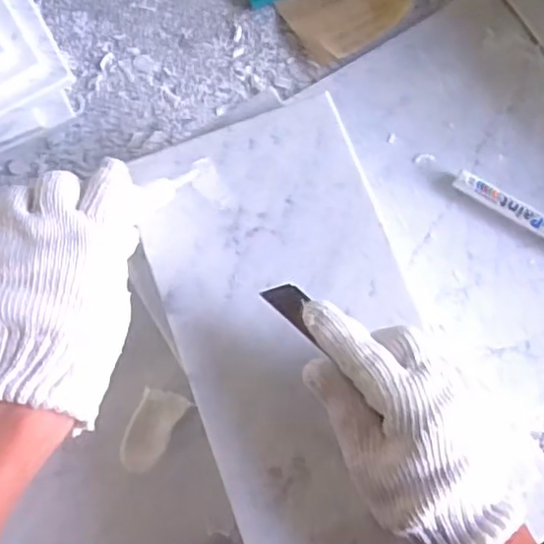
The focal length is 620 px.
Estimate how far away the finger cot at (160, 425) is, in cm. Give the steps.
Opposite edges: (171, 391), (132, 473)
Physical size ~ 6.5 cm
Apparent size = sqrt((171 - 132)**2 + (473 - 391)**2) = 91 px
Depth = focal length * physical size / apparent size = 620 * 6.5 / 91 = 44.3 cm
